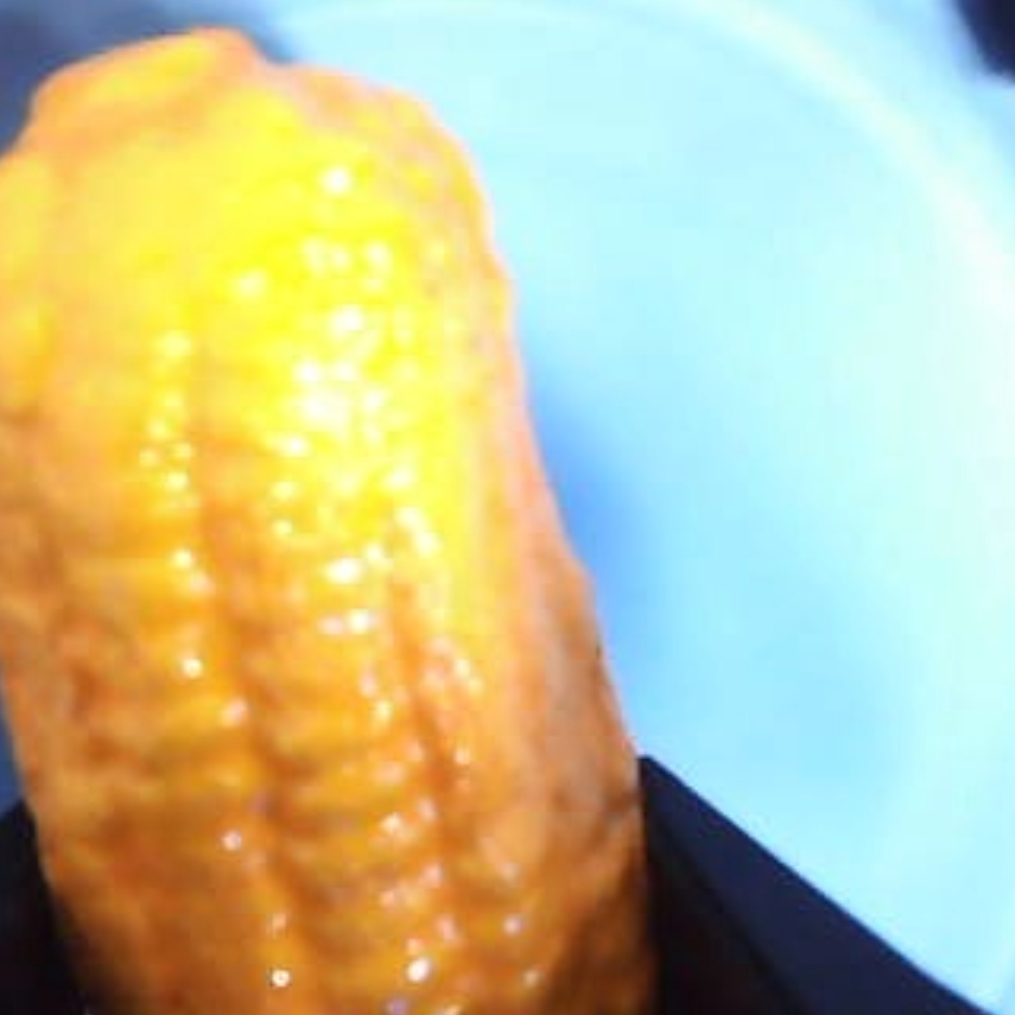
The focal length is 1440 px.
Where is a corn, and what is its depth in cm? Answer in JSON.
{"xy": [296, 778], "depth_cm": 9.1}
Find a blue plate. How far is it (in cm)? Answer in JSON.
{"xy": [978, 493], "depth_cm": 17.8}
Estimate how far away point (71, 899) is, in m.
0.102
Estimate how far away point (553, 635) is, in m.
0.099
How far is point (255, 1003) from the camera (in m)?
0.094
